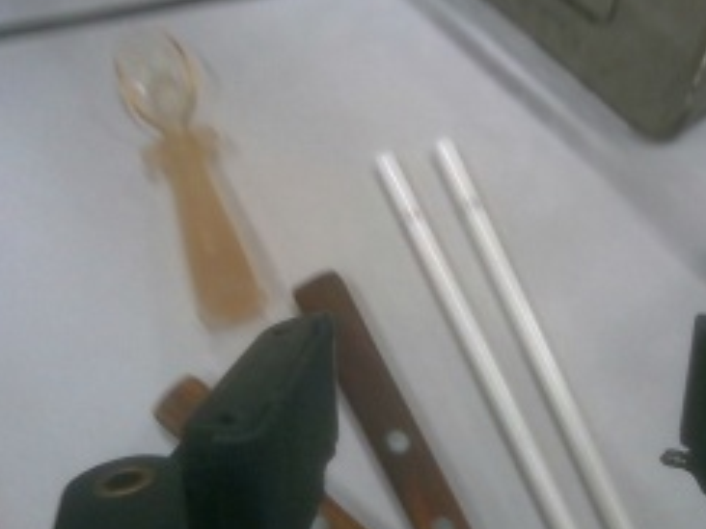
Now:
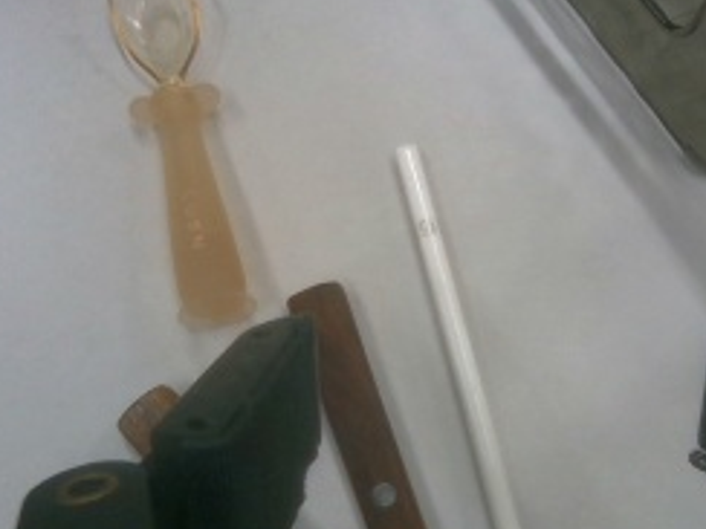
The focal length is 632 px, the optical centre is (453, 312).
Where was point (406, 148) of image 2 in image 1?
[384, 156]
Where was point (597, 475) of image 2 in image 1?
[593, 408]
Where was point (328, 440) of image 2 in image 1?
[343, 408]
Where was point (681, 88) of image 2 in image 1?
[616, 69]
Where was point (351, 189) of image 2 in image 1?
[340, 196]
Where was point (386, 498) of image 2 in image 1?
[399, 444]
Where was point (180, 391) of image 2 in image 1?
[209, 384]
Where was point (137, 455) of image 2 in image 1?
[171, 441]
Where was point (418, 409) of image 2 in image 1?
[421, 371]
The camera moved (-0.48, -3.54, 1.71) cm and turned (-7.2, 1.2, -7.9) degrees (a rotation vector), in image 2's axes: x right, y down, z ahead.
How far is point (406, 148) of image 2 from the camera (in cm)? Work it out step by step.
In image 1: (384, 156)
Lens distortion: small
Corrected for the turn = (384, 156) rotated by (7.2, -1.2, 7.9) degrees = (396, 59)
Disparity in y = 59 - 148 = -89 px
Pixels from centre = 59 - 312 = -253 px
Depth = (focal length · move down - pixels from centre · move ahead) / disparity = (632 · (-3.54) - (-253) · 1.71) / (-89) = (-2237.28 - (-432.63)) / (-89) = -1804.65 / (-89) = 20.3 cm
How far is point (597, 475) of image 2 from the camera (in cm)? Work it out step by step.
In image 1: (593, 408)
Lens distortion: small
Corrected for the turn = (593, 408) rotated by (7.2, -1.2, 7.9) degrees = (569, 345)
Disparity in y = 345 - 475 = -130 px
Pixels from centre = 345 - 312 = 33 px
Depth = (focal length · move down - pixels from centre · move ahead) / disparity = (632 · (-3.54) - 33 · 1.71) / (-130) = (-2237.28 - 56.43) / (-130) = -2293.71 / (-130) = 17.6 cm
